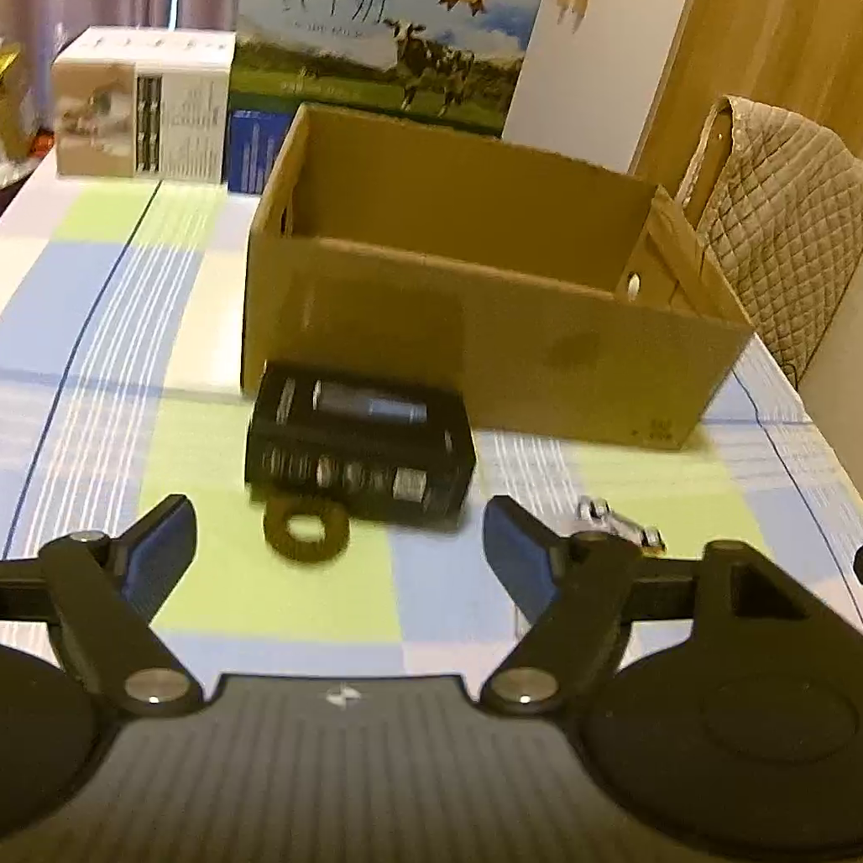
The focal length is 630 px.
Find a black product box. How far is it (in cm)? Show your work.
Position in the image: (360, 448)
Edge pixels: (249, 425), (473, 467)
Apparent size = sqrt((473 - 249)^2 + (467 - 425)^2) = 228 px
Real size ≈ 12.5 cm
Depth = focal length * real size / apparent size = 630 * 12.5 / 228 = 34.5 cm
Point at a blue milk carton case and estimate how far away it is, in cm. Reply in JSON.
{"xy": [389, 41], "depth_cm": 52.4}
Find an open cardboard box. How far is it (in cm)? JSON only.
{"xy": [469, 326], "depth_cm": 37.1}
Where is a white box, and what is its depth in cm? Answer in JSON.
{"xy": [142, 104], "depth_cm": 55.9}
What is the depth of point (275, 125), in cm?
57.7
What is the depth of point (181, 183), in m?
0.625
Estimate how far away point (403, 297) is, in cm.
36.0
